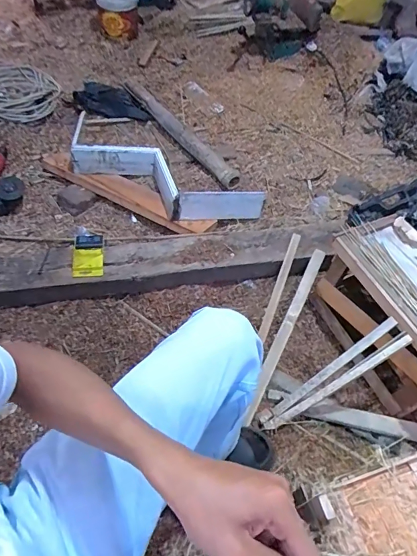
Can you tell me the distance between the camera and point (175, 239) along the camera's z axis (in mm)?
1065

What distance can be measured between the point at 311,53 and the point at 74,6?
4.513 ft

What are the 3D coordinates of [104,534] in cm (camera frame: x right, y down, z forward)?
(-11.1, 27.3, 42.1)

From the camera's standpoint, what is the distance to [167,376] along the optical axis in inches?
19.49

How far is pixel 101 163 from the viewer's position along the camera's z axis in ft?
4.07

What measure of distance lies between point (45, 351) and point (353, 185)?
3.776ft

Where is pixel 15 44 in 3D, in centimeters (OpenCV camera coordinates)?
(-91.8, -110.9, 187.8)

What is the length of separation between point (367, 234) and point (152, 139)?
0.83 meters

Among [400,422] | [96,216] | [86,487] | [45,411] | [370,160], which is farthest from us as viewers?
[370,160]

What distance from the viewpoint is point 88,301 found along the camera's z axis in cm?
101.6

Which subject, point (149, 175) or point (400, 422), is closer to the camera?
point (400, 422)

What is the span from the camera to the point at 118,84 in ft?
5.26

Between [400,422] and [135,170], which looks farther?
[135,170]

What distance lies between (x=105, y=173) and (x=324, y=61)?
93.3 cm

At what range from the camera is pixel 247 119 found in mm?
1455

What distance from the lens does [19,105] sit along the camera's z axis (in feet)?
4.75

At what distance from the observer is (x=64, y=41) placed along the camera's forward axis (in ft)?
5.95

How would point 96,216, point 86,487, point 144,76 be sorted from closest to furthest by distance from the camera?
point 86,487
point 96,216
point 144,76

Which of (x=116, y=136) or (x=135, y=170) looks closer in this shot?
(x=135, y=170)

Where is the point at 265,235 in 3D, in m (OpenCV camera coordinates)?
(0.156, -0.117, 1.087)

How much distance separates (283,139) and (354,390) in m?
0.89

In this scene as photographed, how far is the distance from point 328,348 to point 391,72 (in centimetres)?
105.4

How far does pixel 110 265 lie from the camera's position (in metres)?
1.00
